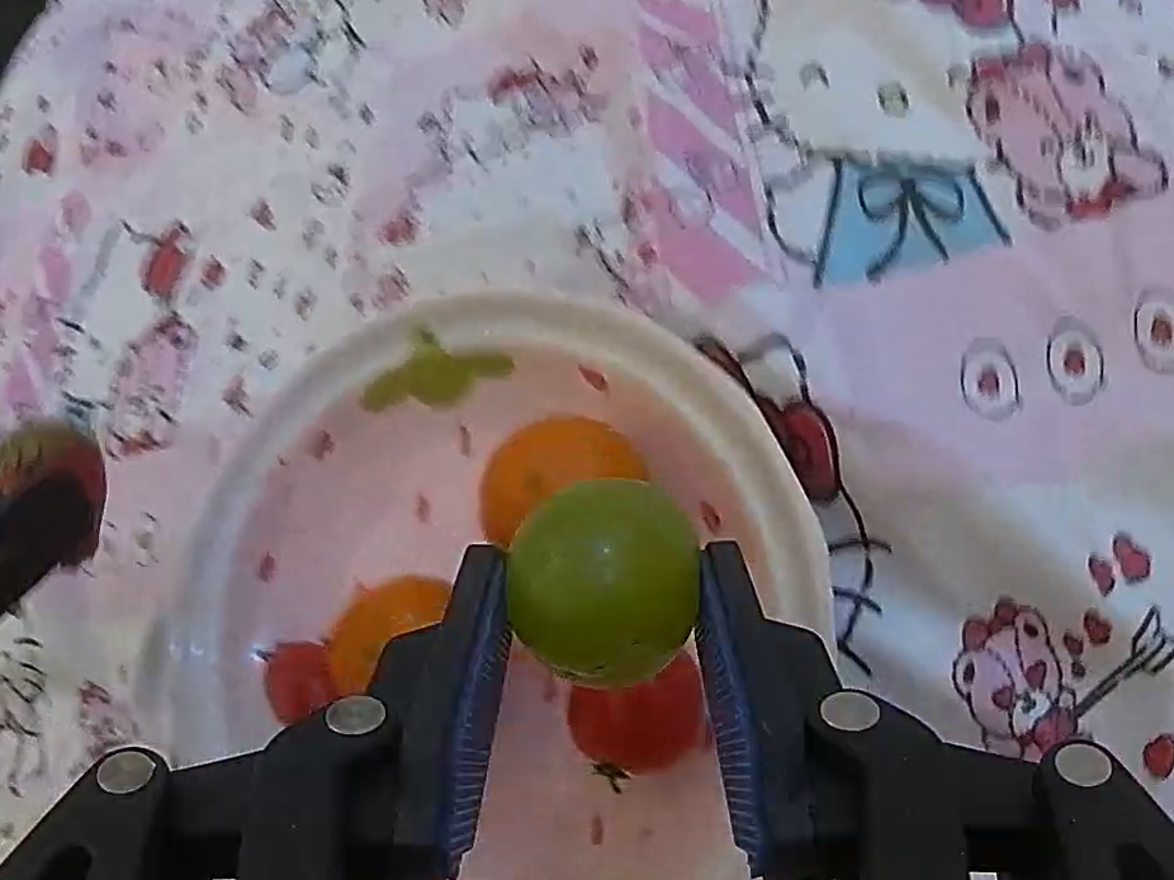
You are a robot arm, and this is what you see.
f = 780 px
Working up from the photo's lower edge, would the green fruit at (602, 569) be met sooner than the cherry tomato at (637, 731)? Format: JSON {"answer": "no"}
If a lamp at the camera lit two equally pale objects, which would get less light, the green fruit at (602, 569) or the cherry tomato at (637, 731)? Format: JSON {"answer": "the cherry tomato"}
